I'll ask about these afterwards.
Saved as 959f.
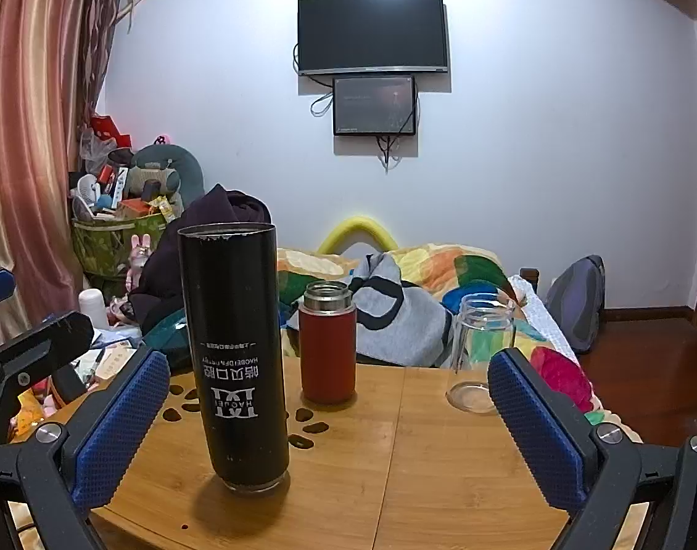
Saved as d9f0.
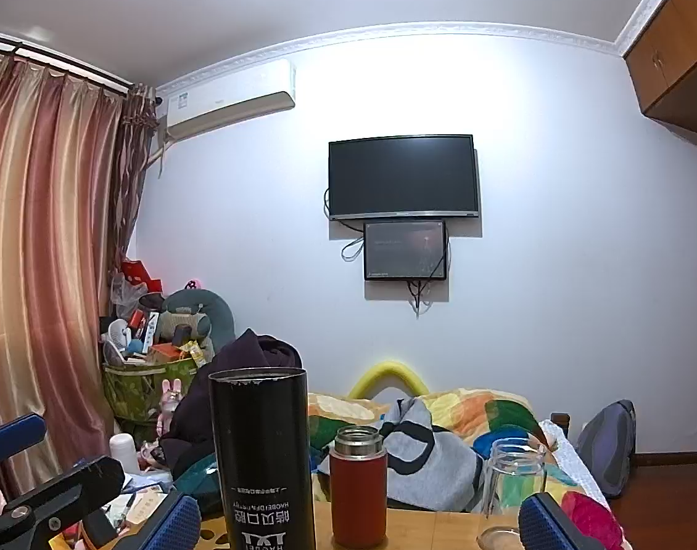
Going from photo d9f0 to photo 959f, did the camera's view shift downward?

yes

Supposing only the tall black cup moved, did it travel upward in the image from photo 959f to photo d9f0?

no

